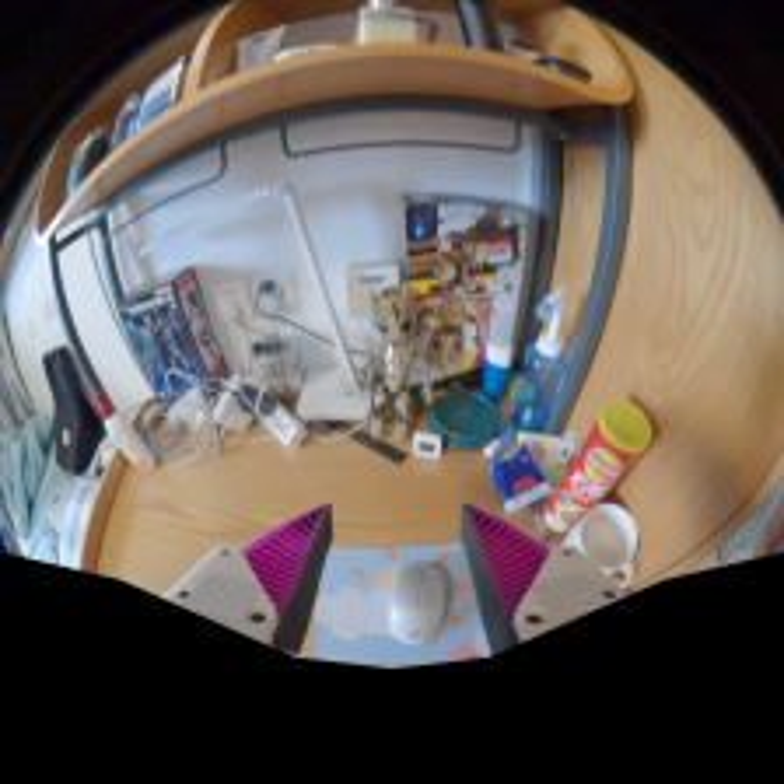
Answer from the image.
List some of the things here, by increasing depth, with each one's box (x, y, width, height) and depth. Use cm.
1. red chip can: [542, 399, 109, 137], 23.7 cm
2. white computer mouse: [388, 564, 60, 80], 26.9 cm
3. white mug: [564, 504, 73, 84], 30.2 cm
4. light blue mouse pad: [315, 542, 175, 123], 31.9 cm
5. blue bottle with white cap: [511, 287, 56, 143], 42.2 cm
6. blue snack packet: [486, 441, 67, 70], 43.5 cm
7. small white digital thermometer: [413, 430, 28, 28], 48.1 cm
8. white power strip: [228, 378, 80, 70], 48.5 cm
9. blue bottle with white cap: [483, 343, 28, 59], 49.1 cm
10. teal round container: [430, 388, 70, 64], 51.2 cm
11. white desk lamp: [140, 182, 231, 238], 58.5 cm

